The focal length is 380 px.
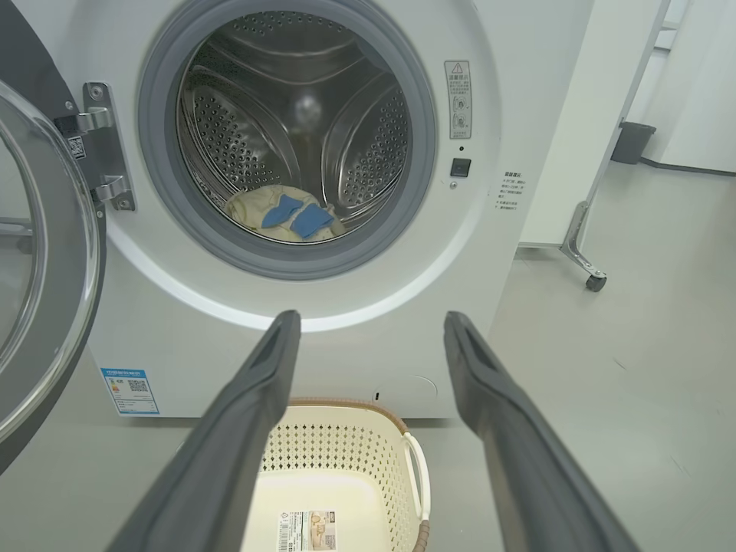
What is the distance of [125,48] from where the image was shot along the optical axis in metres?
0.35

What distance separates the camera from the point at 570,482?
0.06 meters

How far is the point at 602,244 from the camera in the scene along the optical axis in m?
1.50

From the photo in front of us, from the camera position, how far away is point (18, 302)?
0.31 metres

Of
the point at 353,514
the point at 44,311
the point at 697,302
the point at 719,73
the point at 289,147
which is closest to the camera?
the point at 44,311

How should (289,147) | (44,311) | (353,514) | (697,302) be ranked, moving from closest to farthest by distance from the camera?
(44,311) → (353,514) → (289,147) → (697,302)

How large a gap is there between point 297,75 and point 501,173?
1.346 ft

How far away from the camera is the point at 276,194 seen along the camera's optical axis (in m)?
0.65

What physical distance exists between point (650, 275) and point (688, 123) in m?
2.69

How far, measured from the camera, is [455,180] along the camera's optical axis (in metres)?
0.45

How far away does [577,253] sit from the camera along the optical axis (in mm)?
1272

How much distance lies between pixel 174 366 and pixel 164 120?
0.35m

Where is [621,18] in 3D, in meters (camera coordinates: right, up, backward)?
(0.682, 0.693, -0.948)

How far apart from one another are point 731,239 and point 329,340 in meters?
2.15

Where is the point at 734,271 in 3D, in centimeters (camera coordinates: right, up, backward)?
(144.2, 1.9, -140.0)

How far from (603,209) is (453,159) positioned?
1885 mm

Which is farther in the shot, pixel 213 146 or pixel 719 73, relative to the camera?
pixel 719 73

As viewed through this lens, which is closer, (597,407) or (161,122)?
(161,122)

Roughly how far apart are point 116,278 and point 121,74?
0.791 ft

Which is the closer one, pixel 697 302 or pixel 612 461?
pixel 612 461

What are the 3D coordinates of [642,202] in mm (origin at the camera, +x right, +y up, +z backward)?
(1613, 434, -2135)

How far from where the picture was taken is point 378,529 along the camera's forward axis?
20.34 inches

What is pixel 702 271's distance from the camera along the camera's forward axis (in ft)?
4.47
